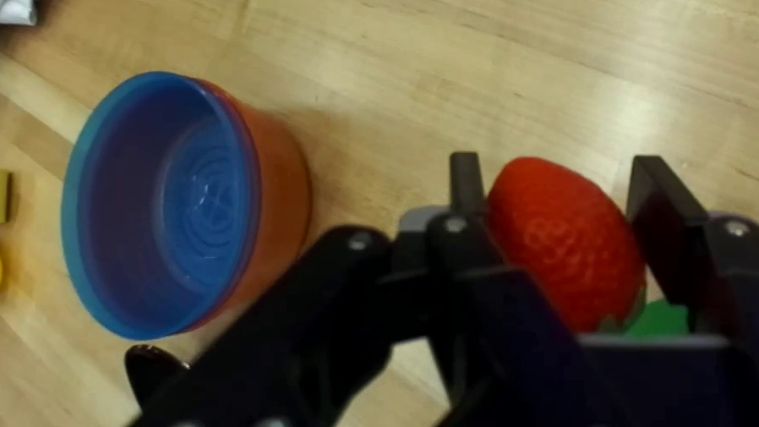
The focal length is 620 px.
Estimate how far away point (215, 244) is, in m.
0.31
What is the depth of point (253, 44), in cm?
34.4
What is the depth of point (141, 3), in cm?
39.3
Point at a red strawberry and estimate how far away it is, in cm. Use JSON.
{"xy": [565, 238], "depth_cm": 14.5}
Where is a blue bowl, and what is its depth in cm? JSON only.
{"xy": [162, 205], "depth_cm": 33.1}
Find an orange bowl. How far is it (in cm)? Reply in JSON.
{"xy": [280, 205], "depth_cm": 27.8}
